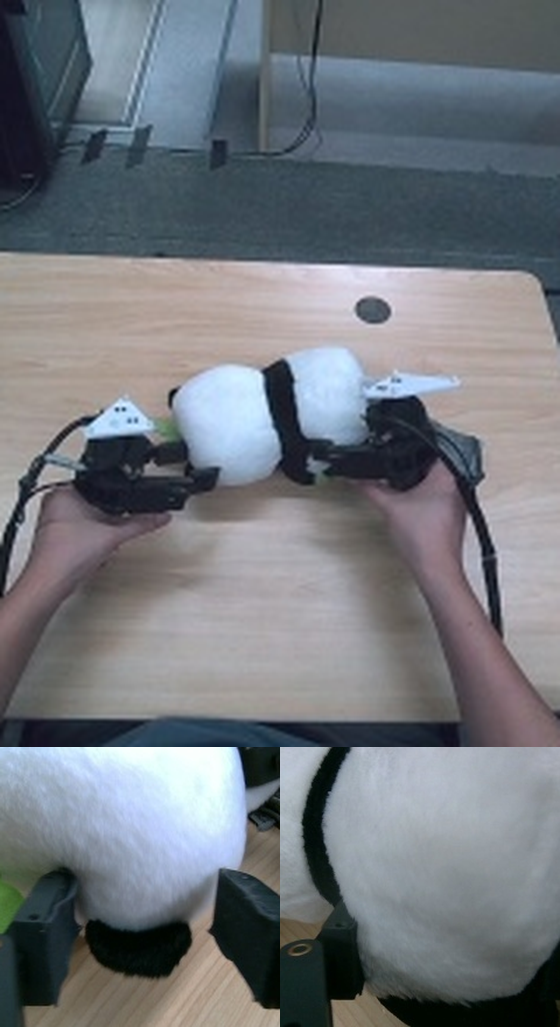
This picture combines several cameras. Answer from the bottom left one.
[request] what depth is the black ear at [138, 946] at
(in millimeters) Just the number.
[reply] 108
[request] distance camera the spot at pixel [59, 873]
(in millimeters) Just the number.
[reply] 92
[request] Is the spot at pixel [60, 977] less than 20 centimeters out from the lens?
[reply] Yep.
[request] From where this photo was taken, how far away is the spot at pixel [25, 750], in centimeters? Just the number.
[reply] 9.3
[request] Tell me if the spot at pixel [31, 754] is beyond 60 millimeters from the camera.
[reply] Yep.
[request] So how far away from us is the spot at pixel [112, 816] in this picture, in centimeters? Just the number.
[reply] 9.6
